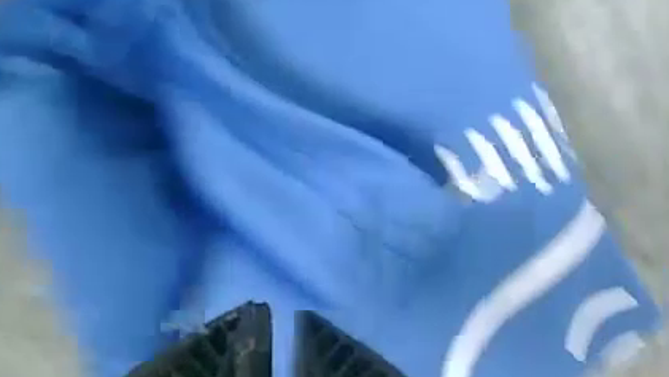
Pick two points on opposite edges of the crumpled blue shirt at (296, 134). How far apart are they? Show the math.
True size ≈ 14.1 cm
Opposite edges: (48, 263), (508, 25)
Apparent size = √((508 − 48)² + (263 − 25)²) = 518 px
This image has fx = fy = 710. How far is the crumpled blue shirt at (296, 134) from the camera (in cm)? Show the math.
Distance = focal length × true size ÷ apparent size = 710 × 14.1 ÷ 518 = 19.3 cm
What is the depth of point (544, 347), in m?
0.218
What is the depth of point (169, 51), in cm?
18.3
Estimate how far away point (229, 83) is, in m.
0.186
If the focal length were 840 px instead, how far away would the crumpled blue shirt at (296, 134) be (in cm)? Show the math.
Distance = focal length × true size ÷ apparent size = 840 × 14.1 ÷ 518 = 22.9 cm
